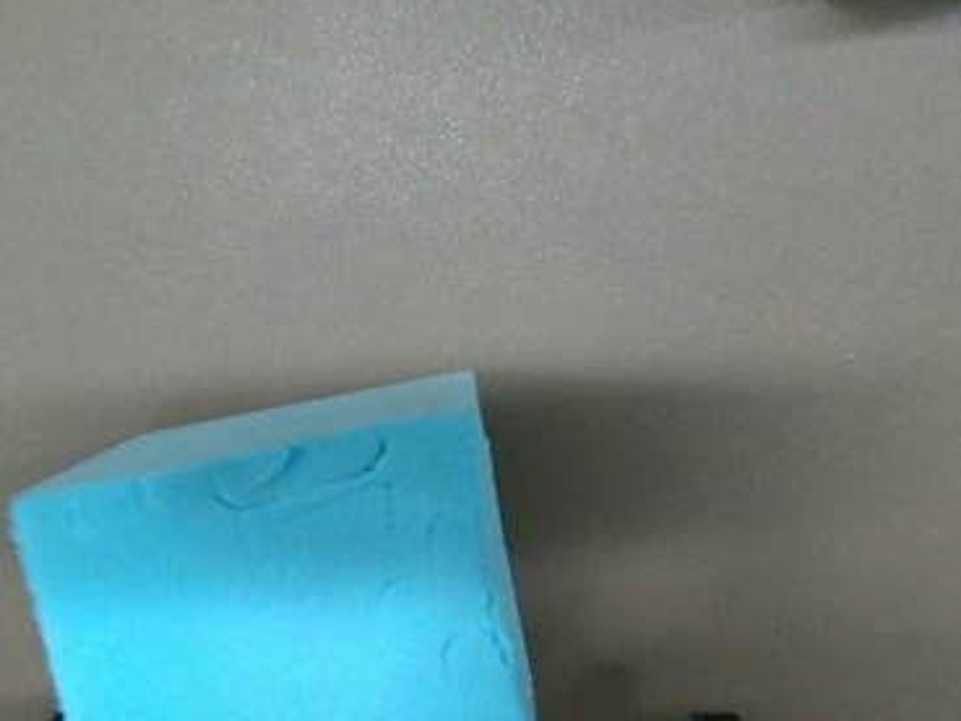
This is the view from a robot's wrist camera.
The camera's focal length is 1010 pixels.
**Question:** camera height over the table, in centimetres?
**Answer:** ~18.0 centimeters

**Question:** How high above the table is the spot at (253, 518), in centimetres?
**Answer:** ~5.7 centimeters

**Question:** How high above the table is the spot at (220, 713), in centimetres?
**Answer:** ~5.8 centimeters

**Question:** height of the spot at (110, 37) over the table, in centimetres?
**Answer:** ~0.0 centimeters

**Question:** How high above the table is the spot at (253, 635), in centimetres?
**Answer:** ~5.8 centimeters

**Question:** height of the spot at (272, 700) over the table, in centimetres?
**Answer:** ~5.8 centimeters

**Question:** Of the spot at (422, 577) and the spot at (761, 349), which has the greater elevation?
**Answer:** the spot at (422, 577)

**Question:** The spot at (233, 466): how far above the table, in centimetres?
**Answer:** ~5.7 centimeters

